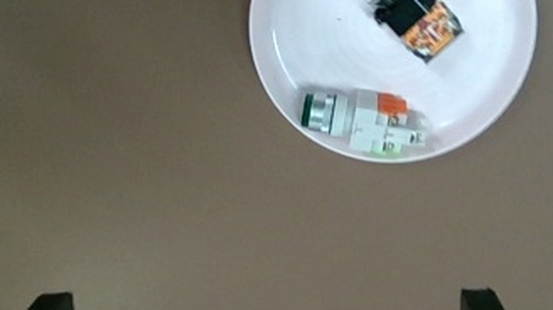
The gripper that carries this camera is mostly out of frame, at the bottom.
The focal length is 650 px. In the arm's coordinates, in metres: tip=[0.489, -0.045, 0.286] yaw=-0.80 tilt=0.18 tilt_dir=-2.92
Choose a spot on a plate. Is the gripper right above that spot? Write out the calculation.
Plate: pixel (316, 36)
Where the gripper would land: (331, 39)
Gap right in the picture ≈ -0.010 m
Gap up in the picture ≈ 0.003 m
Picture right, in the arm's axes = (cos(yaw), sin(yaw)) = (cos(-0.80), sin(-0.80)) = (0.697, -0.717)
Picture up, in the arm's axes = (-sin(yaw), cos(yaw)) = (0.717, 0.697)
Move = gap right × picture right + gap up × picture up = -0.010 × (0.697, -0.717) + 0.003 × (0.717, 0.697) = (-0.005, 0.009) m
Goal = tip + move = (0.489, -0.045) + (-0.005, 0.009) = (0.484, -0.036) m
Length of the move = √((-0.005)² + 0.009²) = 0.010 m
Lined up (within 0.02 m)? 0.010 < 0.02, so yes
